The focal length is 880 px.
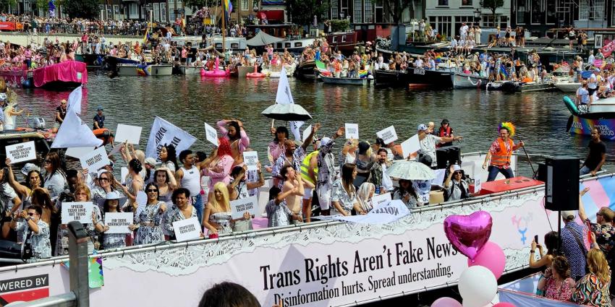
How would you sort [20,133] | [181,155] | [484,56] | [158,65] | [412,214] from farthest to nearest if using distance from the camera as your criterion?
1. [158,65]
2. [484,56]
3. [20,133]
4. [181,155]
5. [412,214]

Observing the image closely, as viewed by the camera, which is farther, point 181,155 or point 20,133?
point 20,133

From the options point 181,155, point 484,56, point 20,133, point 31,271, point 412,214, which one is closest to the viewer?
point 31,271

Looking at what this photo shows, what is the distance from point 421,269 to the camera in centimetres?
1077

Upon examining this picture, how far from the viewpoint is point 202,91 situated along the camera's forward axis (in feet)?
154

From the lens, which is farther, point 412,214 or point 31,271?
point 412,214

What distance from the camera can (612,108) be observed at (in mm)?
27156

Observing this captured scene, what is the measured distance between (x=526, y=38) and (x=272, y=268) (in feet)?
166

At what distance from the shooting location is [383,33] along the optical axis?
64.5 metres

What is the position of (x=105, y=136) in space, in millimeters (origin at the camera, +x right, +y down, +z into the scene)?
(-4977, -427, 21734)

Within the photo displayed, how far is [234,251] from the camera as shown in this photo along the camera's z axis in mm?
9500

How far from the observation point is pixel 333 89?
47.3 m

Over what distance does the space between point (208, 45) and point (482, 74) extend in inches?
1013

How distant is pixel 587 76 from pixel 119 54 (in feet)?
108

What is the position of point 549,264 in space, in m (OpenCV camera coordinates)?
(2.80, 1.28, 10.23)

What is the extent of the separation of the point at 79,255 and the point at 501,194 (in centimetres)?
790

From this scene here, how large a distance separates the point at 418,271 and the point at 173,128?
4.88m

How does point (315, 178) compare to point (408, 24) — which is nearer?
point (315, 178)

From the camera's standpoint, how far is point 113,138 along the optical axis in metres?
22.1

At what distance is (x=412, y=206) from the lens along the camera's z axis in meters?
11.4

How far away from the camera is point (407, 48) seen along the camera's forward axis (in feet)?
196

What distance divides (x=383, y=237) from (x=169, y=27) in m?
68.8

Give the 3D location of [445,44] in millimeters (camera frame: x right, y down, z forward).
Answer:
(9165, -7265, 58719)
